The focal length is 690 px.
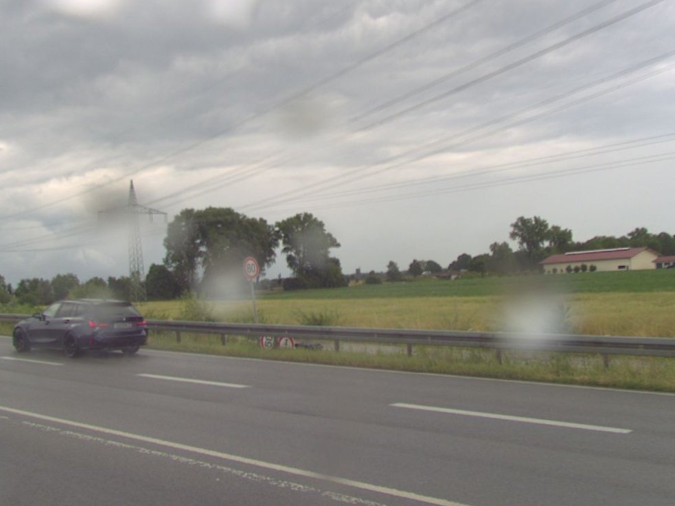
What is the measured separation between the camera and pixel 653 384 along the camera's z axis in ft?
36.8

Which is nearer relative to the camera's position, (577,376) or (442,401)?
(442,401)

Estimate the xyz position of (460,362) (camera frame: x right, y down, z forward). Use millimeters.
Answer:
(2385, 2097, 13594)

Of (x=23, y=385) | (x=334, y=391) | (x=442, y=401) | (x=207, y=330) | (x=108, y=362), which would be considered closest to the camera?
(x=442, y=401)

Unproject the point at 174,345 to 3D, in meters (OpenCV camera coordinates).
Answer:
(-3.67, 2.03, 15.17)

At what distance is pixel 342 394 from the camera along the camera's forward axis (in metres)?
10.5

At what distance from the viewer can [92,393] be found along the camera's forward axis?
10526 mm

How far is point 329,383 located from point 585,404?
430 centimetres

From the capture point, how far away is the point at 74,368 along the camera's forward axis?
14.5 metres

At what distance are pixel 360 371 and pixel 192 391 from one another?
4125 millimetres

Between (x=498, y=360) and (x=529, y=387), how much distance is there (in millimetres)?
2489

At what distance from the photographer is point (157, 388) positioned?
11088mm

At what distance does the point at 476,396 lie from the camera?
10070mm

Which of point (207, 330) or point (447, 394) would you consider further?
point (207, 330)

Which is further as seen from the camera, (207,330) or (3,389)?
(207,330)

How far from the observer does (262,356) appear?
56.4ft

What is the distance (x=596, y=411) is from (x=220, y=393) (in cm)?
540

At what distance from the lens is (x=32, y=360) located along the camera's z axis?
53.3ft

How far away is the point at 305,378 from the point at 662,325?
1071 inches

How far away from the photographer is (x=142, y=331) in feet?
48.9

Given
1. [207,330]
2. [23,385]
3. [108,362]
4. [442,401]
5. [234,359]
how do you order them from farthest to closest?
[207,330] > [234,359] > [108,362] > [23,385] > [442,401]

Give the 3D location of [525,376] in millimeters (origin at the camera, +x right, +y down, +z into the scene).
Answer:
(3305, 2124, 12391)

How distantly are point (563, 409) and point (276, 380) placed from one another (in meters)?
5.00
